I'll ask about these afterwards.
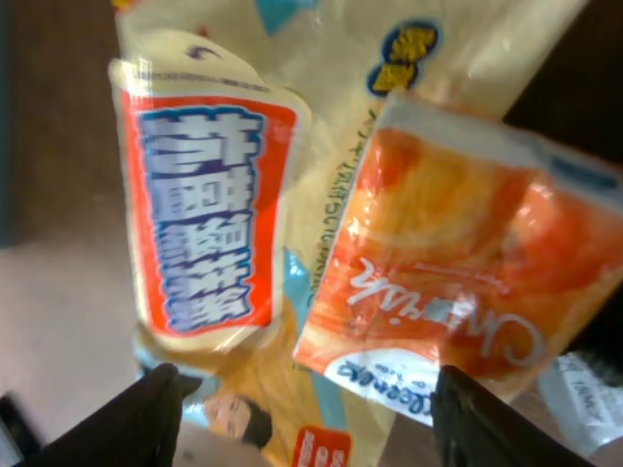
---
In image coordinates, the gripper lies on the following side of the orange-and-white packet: left.
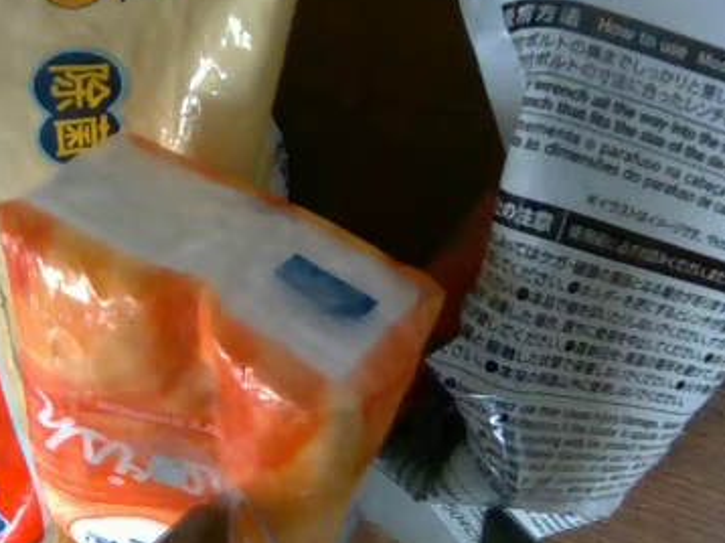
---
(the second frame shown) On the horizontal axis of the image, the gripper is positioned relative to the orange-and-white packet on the right.
